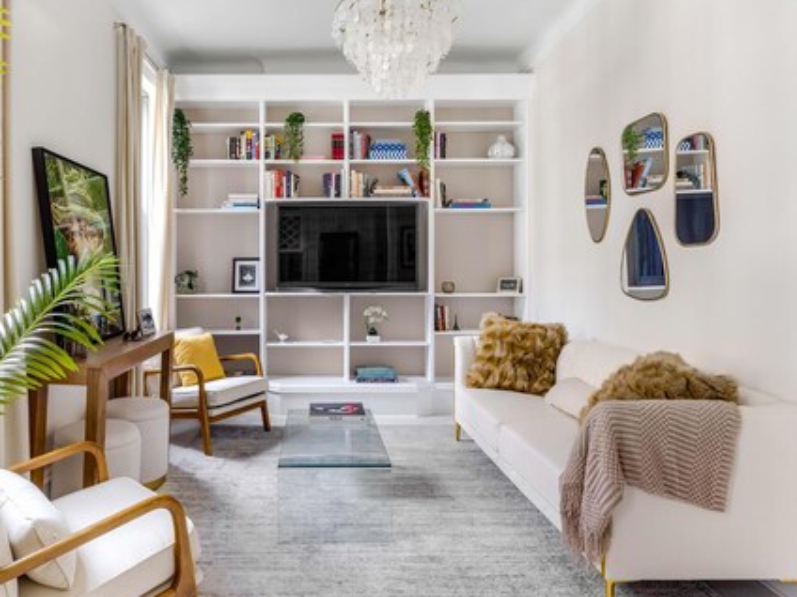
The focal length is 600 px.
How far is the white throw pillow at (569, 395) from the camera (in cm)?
337.9
